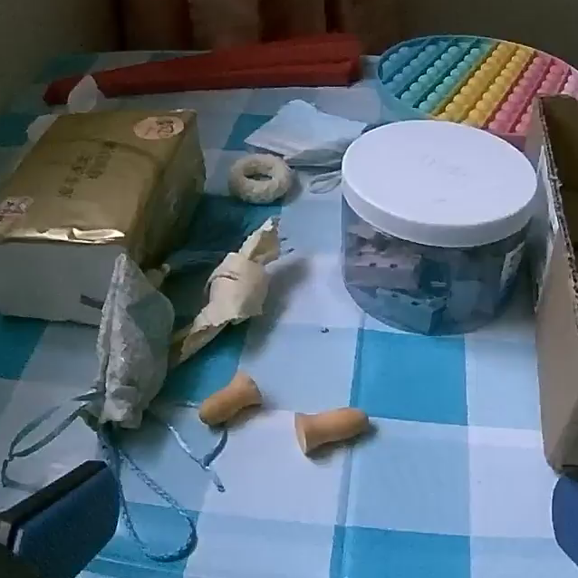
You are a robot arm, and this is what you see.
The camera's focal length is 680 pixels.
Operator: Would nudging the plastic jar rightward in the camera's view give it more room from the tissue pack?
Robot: yes
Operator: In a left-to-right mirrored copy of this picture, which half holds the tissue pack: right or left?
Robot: right
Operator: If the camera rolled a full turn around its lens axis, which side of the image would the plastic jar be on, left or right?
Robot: right
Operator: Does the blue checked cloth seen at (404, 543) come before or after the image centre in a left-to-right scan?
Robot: after
